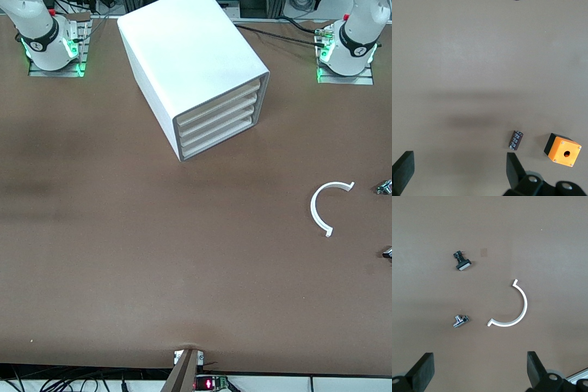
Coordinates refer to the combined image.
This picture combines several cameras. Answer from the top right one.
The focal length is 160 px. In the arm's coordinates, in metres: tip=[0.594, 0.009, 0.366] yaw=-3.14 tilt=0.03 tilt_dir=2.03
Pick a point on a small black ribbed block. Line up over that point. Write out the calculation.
Small black ribbed block: at (515, 139)
Spot straight below the gripper: (466, 100)
Gap right in the picture ≈ 0.164 m
Gap up in the picture ≈ -0.133 m
Picture right, in the arm's axes = (cos(yaw), sin(yaw)) = (cos(-3.14), sin(-3.14)) = (-1.000, -0.002)
Picture up, in the arm's axes = (-sin(yaw), cos(yaw)) = (0.002, -1.000)
Move = gap right * picture right + gap up * picture up = 0.164 * (-1.000, -0.002) + (-0.133) * (0.002, -1.000) = (-0.164, 0.133) m
Target = tip + move = (0.594, 0.009) + (-0.164, 0.133) = (0.430, 0.142) m
Length of the move = sqrt((-0.164)^2 + 0.133^2) = 0.211 m
Lined up to begin with (within 0.02 m)? 0.211 >= 0.02, so no
